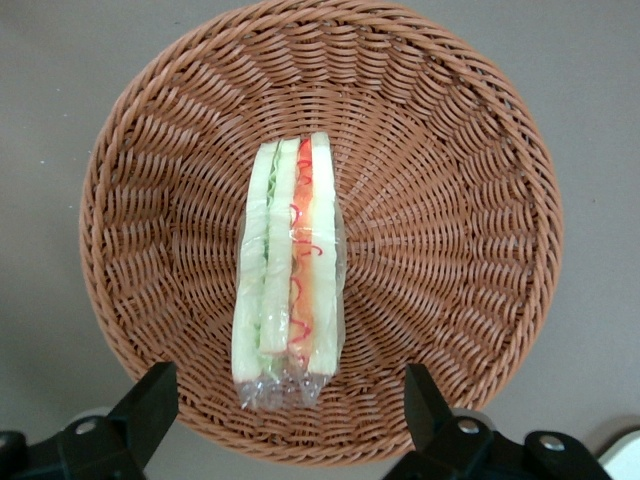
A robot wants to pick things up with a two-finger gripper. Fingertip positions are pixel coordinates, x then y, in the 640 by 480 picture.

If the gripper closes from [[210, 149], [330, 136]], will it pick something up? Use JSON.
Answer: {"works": false, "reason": "off_balance"}

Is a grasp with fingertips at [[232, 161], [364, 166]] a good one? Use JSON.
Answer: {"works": false, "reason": "off_balance"}

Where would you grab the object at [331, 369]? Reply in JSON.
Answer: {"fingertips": [[215, 256], [363, 247]]}

